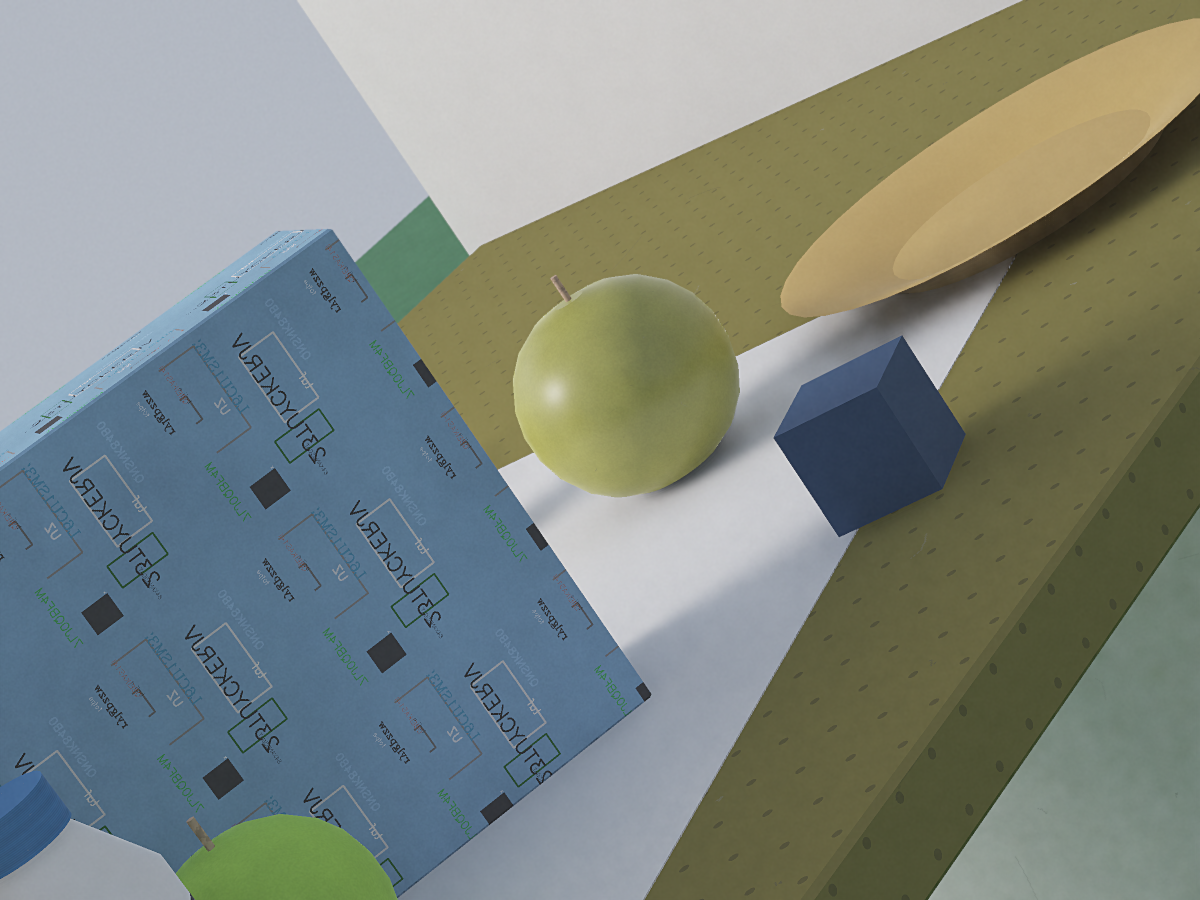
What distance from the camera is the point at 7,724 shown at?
3.044 feet

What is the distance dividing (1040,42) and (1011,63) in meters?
0.02

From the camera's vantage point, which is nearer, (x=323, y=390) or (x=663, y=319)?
(x=323, y=390)

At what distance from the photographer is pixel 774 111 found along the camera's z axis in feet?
5.47

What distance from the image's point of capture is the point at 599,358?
3.748 feet

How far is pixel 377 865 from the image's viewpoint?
895 millimetres

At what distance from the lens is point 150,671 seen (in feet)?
3.09

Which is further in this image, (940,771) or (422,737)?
(422,737)

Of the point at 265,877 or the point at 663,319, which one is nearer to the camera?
the point at 265,877

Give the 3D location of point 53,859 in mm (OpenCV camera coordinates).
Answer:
(-136, 102, 815)

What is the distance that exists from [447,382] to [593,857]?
679mm

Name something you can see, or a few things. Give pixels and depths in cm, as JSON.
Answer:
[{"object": "plate", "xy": [1003, 176], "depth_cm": 126.8}]

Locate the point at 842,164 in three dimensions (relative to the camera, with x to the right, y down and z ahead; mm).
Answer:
(109, -129, 1472)

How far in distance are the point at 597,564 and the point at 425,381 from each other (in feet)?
0.66

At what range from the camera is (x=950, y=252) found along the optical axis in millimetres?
1217

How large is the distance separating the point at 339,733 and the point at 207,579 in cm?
6.1

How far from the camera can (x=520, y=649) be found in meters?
0.98

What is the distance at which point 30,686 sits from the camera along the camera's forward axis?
3.049 ft
